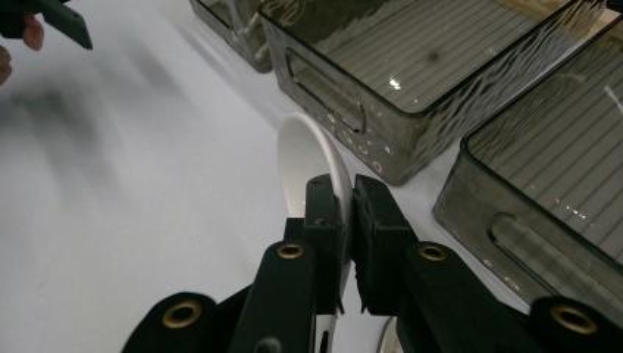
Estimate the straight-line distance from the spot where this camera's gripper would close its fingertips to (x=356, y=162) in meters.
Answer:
0.136

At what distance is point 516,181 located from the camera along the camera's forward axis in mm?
222

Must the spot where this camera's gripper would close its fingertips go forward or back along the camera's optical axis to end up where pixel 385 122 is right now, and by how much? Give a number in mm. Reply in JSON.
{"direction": "forward", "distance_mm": 72}

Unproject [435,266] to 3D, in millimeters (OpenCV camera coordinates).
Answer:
(25, 18, 64)

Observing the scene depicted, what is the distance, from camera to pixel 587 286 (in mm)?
136

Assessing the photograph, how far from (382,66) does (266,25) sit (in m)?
0.118

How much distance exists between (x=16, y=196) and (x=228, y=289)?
0.210m

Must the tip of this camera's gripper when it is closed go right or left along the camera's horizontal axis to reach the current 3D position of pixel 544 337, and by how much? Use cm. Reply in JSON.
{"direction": "right", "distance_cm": 2.9}

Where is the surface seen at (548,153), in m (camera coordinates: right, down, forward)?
(0.172, -0.017, 0.230)

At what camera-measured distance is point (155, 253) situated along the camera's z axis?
0.736 ft

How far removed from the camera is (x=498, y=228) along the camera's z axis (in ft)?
0.534

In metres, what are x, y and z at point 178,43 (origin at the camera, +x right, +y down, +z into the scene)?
(-0.147, -0.147, 0.351)

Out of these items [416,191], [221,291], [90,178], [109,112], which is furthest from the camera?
[109,112]

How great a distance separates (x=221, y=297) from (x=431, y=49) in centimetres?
27.9

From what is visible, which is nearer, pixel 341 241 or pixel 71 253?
pixel 341 241

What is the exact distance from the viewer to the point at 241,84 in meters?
0.306

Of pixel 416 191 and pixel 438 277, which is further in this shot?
pixel 416 191

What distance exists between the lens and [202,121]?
0.940 ft

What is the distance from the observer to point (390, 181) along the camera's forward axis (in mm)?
227

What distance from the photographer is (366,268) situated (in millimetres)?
77

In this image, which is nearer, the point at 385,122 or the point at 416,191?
the point at 385,122

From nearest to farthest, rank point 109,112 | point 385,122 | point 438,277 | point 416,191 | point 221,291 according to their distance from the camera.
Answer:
point 438,277 → point 385,122 → point 221,291 → point 416,191 → point 109,112

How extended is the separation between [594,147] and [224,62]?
32.3 cm

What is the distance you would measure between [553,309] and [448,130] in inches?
6.81

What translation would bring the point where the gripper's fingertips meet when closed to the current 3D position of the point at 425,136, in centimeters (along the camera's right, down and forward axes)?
(5.9, -3.1, 7.8)

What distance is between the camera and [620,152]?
22.5 centimetres

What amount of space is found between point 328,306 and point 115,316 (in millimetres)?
194
